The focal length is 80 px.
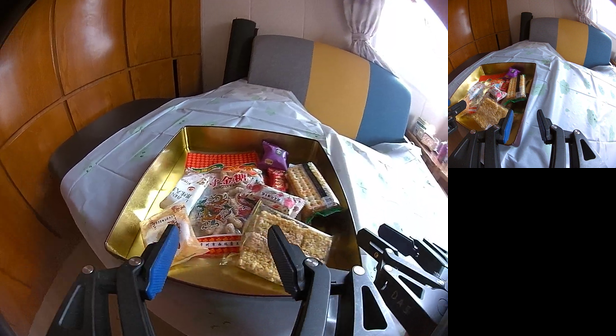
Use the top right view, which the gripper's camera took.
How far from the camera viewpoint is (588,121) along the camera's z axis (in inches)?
6.75

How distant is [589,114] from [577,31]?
36.08 inches

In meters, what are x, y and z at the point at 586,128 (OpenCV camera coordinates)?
(0.154, 0.117, 0.155)

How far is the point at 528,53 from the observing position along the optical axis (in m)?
0.520

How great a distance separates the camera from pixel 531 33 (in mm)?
909

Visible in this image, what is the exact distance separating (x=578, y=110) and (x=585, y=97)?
0.069 metres

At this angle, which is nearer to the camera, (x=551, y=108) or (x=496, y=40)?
(x=551, y=108)

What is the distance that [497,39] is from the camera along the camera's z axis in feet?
3.326

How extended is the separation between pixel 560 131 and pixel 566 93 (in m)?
0.198

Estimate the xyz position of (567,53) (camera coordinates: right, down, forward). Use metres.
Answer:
(0.438, -0.368, 0.844)

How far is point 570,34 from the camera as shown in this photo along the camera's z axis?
71.8 centimetres

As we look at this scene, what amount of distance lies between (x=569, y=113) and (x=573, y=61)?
2.802 feet

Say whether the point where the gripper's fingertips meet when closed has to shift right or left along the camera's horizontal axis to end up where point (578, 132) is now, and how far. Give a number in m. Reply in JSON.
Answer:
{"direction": "right", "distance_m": 0.066}

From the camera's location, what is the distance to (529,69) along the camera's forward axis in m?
0.313

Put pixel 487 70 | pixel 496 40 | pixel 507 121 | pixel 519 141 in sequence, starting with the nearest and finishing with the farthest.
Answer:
pixel 507 121
pixel 519 141
pixel 487 70
pixel 496 40

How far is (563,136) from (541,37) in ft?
3.441

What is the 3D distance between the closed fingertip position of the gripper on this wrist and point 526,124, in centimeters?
7.3

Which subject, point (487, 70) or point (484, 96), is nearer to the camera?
point (484, 96)

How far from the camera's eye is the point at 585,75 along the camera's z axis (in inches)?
13.25

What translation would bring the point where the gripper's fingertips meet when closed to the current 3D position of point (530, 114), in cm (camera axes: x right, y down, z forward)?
(0.6, 3.4, 7.2)

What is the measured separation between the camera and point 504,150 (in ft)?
0.405

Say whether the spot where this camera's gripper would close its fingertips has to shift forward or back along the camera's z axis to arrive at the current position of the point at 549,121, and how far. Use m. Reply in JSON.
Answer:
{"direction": "back", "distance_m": 0.034}

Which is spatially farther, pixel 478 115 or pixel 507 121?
pixel 478 115

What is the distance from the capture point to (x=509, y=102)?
187 mm

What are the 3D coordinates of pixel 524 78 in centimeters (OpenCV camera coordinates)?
(-2.2, -1.8, 24.0)

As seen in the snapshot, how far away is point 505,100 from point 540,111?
0.104m

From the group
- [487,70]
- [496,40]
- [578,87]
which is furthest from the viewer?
[496,40]
